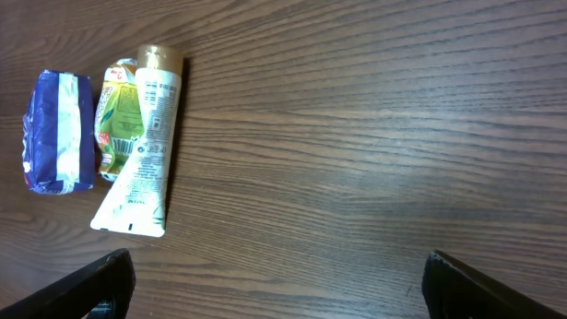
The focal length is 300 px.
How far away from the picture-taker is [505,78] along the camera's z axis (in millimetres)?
220

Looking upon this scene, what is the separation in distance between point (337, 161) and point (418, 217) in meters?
0.079

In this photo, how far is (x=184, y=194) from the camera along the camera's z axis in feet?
1.118

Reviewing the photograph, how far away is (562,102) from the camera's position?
0.207 m

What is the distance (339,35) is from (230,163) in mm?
164

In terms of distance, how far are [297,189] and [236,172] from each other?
2.75 inches

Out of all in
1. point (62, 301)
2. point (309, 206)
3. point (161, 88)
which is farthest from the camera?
point (161, 88)

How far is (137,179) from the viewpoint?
310 mm

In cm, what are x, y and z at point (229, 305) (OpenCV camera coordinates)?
(-5.8, 15.4, 31.5)

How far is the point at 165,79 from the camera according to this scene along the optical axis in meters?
0.306

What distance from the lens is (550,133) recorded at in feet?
0.686

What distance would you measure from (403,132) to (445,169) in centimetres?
4.3

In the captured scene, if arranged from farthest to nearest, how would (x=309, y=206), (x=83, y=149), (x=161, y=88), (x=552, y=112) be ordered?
(x=83, y=149) → (x=161, y=88) → (x=309, y=206) → (x=552, y=112)

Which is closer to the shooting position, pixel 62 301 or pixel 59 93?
pixel 62 301

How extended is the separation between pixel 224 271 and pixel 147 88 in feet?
0.681

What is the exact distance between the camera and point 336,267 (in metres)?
0.269

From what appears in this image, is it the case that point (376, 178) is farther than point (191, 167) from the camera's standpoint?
No

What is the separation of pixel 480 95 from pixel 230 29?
242 mm

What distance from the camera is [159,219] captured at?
34.2 centimetres

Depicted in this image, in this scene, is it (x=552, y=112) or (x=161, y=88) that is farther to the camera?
(x=161, y=88)

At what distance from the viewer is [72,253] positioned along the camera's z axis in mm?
426

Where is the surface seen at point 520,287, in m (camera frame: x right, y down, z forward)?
(0.168, 0.091, 0.215)

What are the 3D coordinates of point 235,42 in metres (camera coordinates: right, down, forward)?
(-0.051, -0.124, 0.315)
